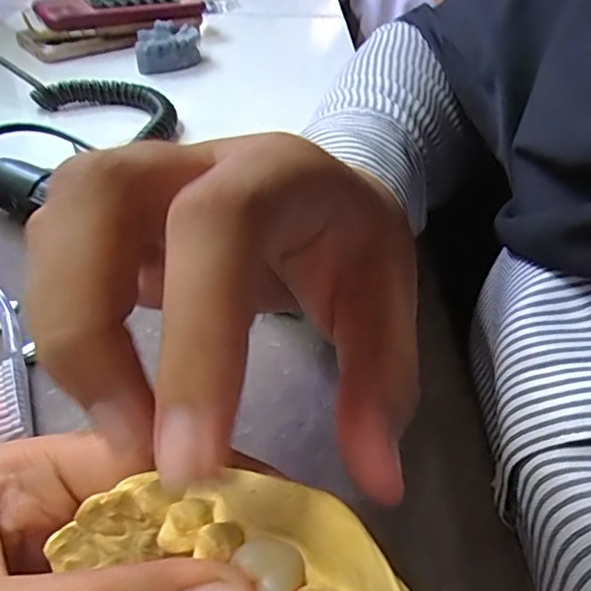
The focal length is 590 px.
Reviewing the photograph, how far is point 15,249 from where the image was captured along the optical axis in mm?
286

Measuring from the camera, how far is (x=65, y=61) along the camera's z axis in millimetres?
491

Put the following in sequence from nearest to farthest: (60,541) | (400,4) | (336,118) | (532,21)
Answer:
(60,541)
(336,118)
(532,21)
(400,4)

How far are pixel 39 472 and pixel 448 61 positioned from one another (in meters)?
0.273

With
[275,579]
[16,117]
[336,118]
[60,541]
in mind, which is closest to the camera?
[275,579]

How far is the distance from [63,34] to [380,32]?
0.302 m

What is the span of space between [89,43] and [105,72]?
0.027 meters

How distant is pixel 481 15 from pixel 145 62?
28.9cm

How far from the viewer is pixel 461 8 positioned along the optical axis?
30.4 cm

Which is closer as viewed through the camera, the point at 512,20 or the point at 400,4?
the point at 512,20

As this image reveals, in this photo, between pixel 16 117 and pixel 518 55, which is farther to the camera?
pixel 16 117

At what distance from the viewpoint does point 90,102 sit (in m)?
0.420

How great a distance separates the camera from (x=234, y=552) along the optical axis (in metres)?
0.096

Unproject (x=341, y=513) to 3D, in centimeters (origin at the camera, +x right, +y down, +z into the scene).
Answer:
(0.8, 3.7, 10.3)

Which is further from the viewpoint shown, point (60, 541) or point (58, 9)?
point (58, 9)

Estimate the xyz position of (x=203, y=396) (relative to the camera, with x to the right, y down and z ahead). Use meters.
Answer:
(-0.014, 0.015, 0.087)

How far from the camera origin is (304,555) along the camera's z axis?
9.7cm

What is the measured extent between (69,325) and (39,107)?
0.380 metres

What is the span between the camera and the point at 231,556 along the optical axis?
3.75 inches

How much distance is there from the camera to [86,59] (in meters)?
0.497

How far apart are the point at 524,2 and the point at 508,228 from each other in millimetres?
126

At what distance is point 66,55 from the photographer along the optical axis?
487mm

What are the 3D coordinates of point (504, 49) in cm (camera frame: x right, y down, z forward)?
(9.5, -11.2, 27.2)
